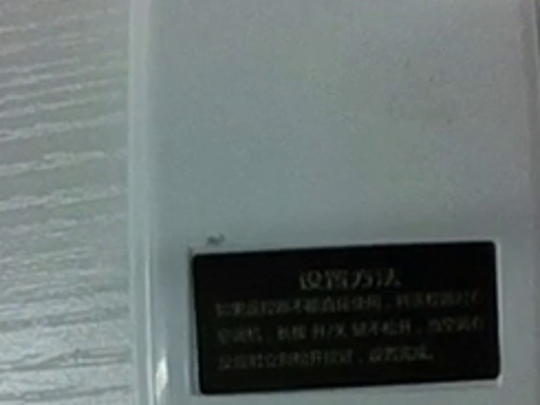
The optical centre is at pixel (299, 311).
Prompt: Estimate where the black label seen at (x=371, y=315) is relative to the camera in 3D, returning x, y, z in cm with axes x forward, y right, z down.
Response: (9.0, 0.9, 0.0)

